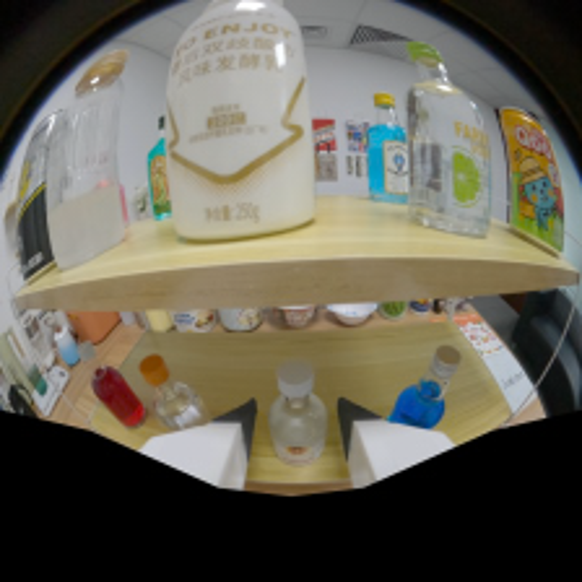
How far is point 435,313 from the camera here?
22.43 inches

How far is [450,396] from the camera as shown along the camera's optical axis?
0.564ft

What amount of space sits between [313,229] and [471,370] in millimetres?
268

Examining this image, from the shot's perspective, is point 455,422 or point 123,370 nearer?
point 455,422

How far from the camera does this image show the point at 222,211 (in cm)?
5.5

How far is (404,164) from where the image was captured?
130 millimetres

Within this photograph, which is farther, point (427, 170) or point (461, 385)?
point (461, 385)

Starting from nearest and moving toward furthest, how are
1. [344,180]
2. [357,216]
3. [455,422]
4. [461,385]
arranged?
[357,216] → [455,422] → [461,385] → [344,180]

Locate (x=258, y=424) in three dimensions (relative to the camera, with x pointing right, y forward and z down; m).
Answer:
(-0.029, 0.177, 0.118)

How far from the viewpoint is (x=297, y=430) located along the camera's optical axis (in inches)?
4.47

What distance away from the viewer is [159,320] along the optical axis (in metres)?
0.543

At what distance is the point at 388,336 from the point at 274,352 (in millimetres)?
147

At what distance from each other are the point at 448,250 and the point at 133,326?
782 millimetres

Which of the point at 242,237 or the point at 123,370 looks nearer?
the point at 242,237

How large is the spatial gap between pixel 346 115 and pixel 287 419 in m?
2.004

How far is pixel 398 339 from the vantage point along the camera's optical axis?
26.5cm

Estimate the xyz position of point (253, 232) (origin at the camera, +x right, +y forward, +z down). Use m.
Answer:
(-0.010, 0.059, -0.016)

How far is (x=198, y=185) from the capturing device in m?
0.052

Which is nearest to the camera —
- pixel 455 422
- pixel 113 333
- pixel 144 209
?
pixel 455 422

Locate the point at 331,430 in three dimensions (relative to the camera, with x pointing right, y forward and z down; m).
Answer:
(0.034, 0.168, 0.118)

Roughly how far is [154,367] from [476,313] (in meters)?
0.798

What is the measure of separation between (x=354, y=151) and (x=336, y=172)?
0.803 feet

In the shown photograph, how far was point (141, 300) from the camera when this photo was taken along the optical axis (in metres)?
0.050
